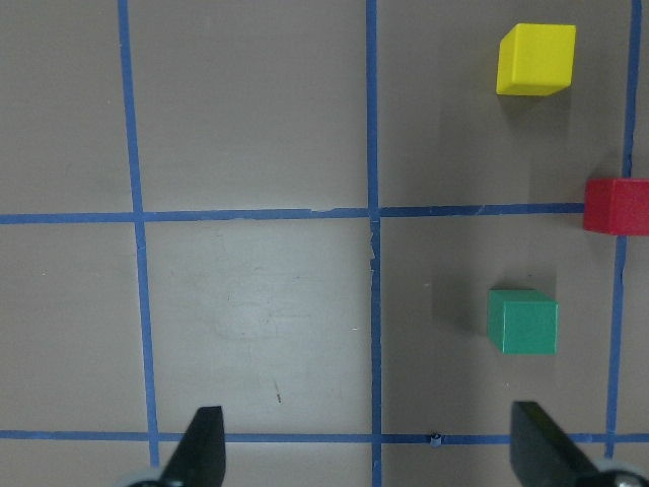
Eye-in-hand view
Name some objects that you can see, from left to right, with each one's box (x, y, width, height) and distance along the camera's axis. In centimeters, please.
1. green cube: [488, 290, 71, 64]; 41.9 cm
2. yellow cube: [497, 23, 79, 73]; 39.2 cm
3. red cube: [583, 179, 66, 56]; 40.5 cm

